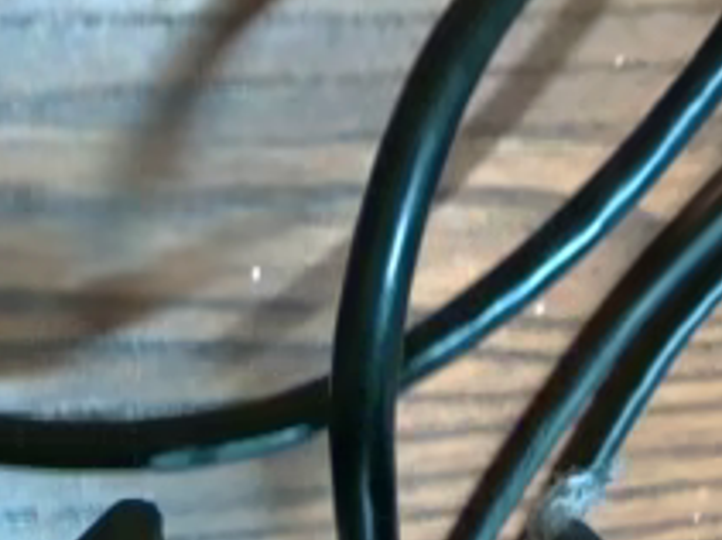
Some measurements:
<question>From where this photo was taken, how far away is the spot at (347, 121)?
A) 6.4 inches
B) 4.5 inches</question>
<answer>B</answer>
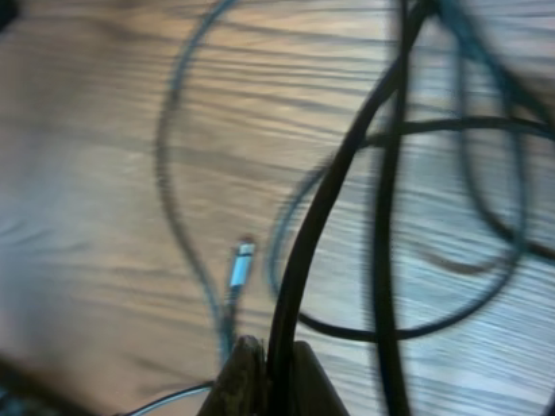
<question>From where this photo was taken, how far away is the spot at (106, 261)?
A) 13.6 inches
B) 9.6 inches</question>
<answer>A</answer>
